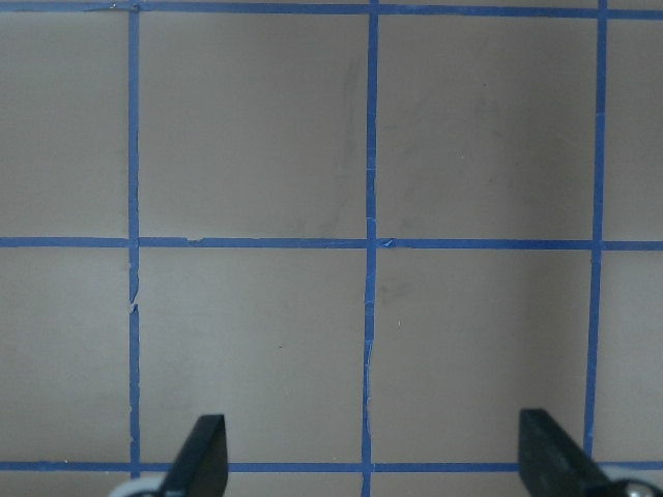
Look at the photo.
point (x=621, y=349) depth value	19.8 inches
camera-nearest of point (x=219, y=463) and point (x=539, y=214)	point (x=219, y=463)
point (x=287, y=86) camera distance	19.0 inches
camera depth of point (x=136, y=47)	18.9 inches
point (x=136, y=47) to point (x=287, y=86) dist	6.1 inches
point (x=393, y=133) depth value	19.2 inches
distance from camera to point (x=117, y=91)	19.0 inches
